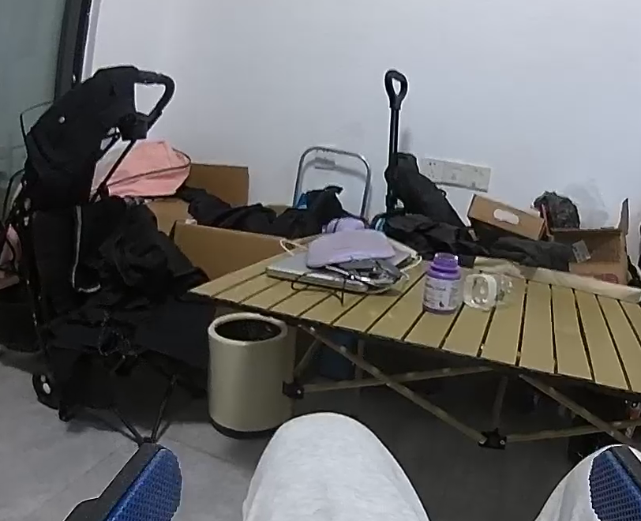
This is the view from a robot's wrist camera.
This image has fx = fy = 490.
depth to the spot at x=61, y=148	3.5ft
camera range to the spot at x=187, y=247	4.6ft
far object the spot at x=470, y=318 vs the spot at x=251, y=68	The spot at x=251, y=68
the spot at x=537, y=101 distance from viewpoint	4.9ft
the spot at x=174, y=424 distance from lens	4.4ft
measured depth of the spot at x=603, y=280	3.4ft
